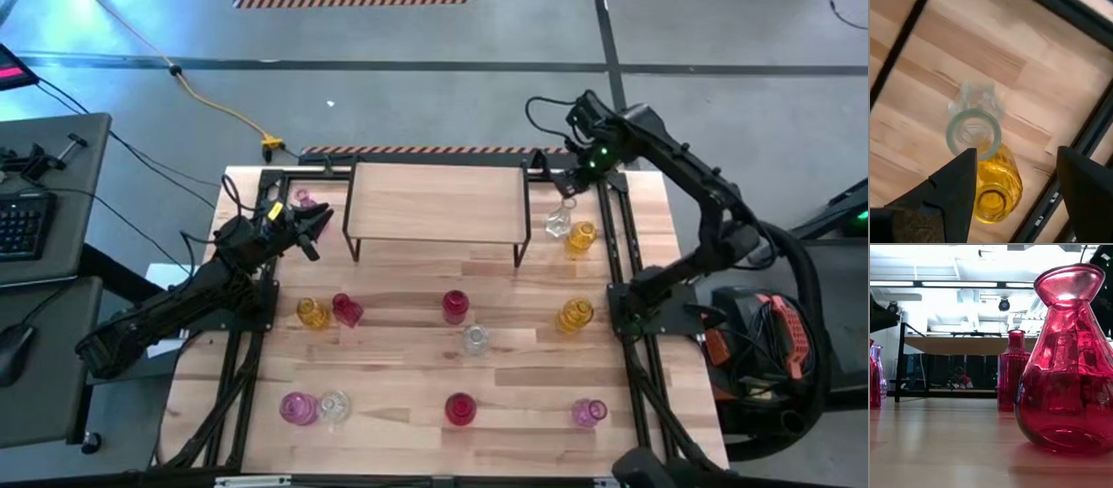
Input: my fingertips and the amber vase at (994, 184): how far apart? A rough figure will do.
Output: About 0.11 metres
